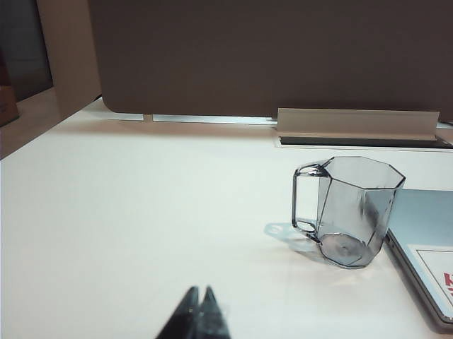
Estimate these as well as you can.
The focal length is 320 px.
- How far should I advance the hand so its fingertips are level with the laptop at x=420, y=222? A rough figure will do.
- About 25 cm.
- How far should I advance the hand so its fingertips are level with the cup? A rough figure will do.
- About 20 cm.
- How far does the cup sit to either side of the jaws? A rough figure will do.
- Right by 12 cm.
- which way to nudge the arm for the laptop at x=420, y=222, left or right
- Right.
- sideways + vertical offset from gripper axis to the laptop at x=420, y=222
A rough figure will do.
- Right by 23 cm, down by 17 cm.
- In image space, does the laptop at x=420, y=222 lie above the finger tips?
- Yes.
